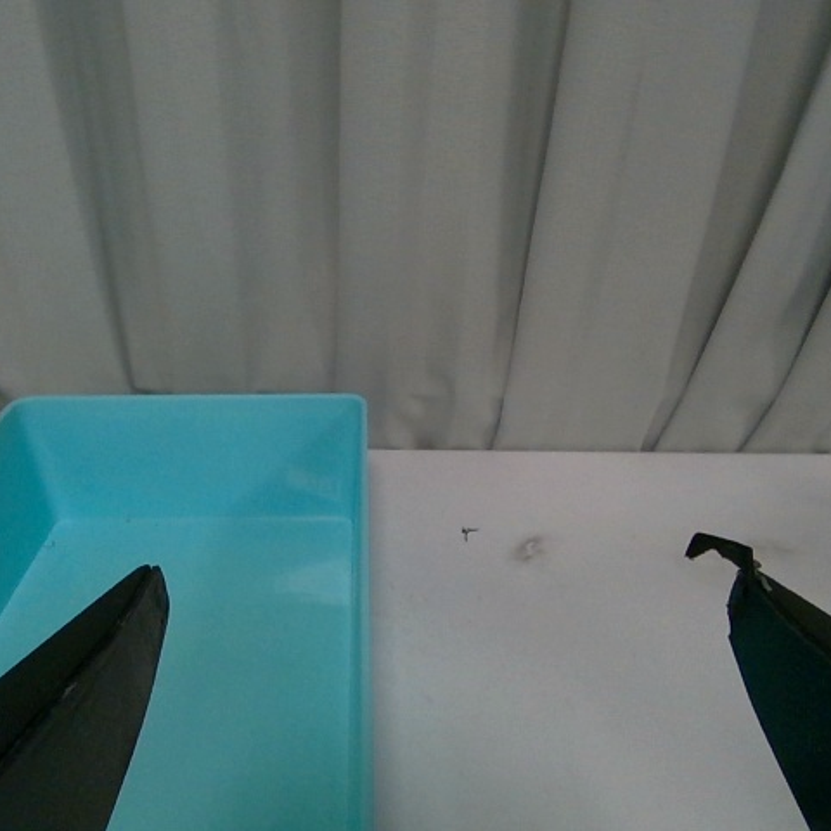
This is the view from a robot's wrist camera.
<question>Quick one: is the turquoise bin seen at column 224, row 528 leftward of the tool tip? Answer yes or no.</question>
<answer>yes</answer>
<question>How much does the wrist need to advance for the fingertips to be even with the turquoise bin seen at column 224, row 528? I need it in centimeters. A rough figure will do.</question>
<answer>33</answer>
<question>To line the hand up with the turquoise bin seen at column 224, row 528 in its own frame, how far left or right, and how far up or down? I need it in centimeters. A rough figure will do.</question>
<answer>12 to the left, 25 down</answer>
